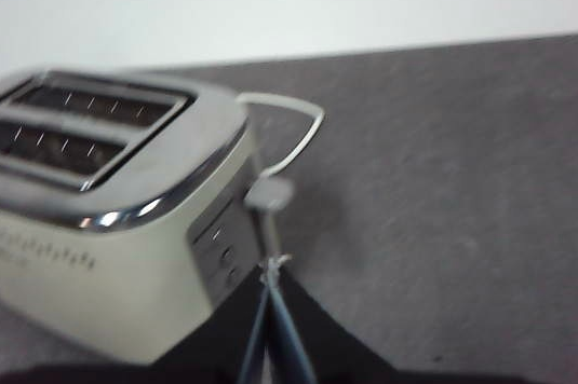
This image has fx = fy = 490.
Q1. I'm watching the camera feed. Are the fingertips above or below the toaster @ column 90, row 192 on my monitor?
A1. Below

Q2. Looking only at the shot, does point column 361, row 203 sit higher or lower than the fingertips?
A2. Higher

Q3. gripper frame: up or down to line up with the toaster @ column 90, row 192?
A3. Down

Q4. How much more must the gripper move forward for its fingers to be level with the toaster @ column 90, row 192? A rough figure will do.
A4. 13 cm

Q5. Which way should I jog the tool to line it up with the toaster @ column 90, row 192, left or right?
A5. Left

